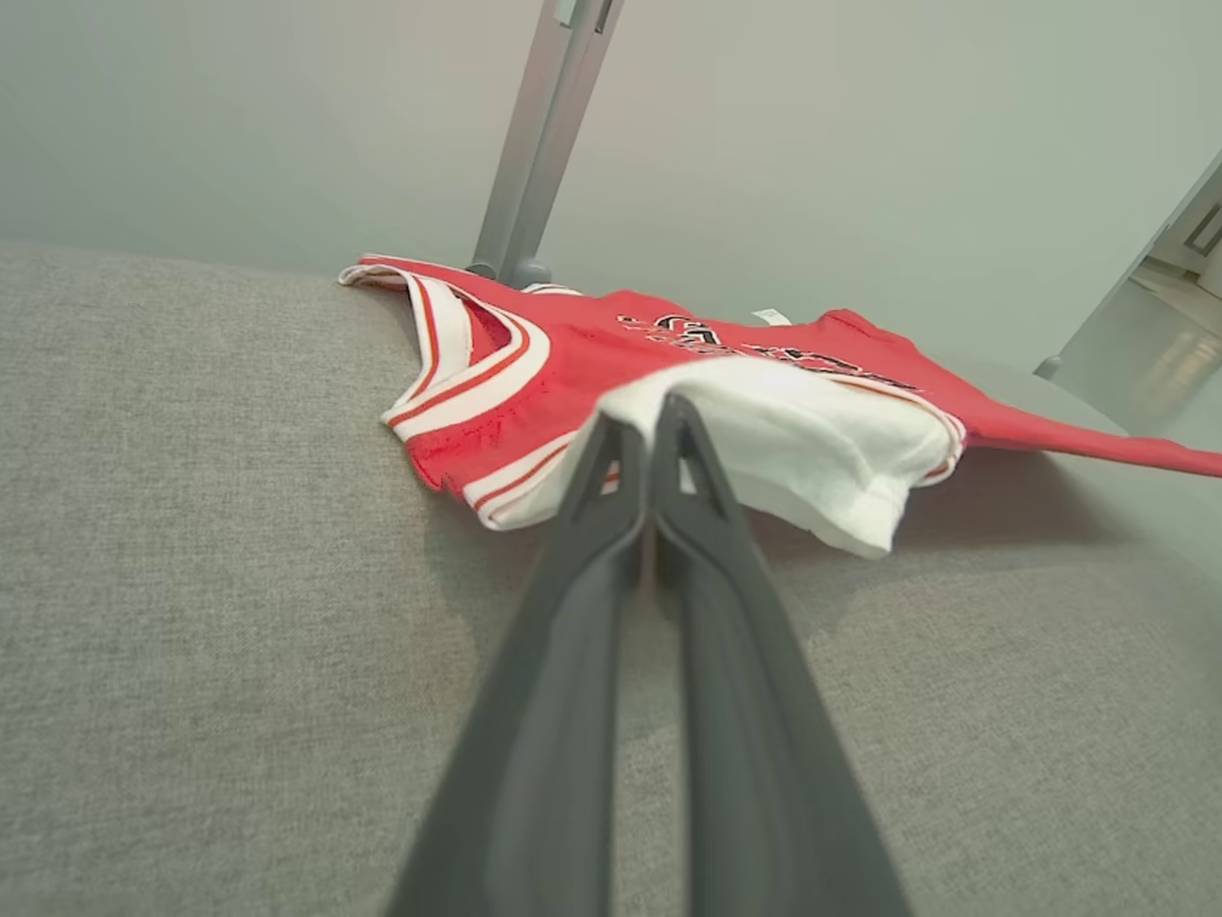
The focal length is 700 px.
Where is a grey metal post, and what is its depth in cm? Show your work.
Location: (553, 73)
Edge pixels: (525, 66), (593, 89)
Size in pixels = √((593 - 525)² + (89 - 66)²) = 72 px
True size ≈ 6.5 cm
Distance from the camera = focal length × true size / size in pixels = 700 × 6.5 / 72 = 63.2 cm
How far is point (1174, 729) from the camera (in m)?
0.280
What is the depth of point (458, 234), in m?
0.654
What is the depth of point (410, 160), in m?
0.595
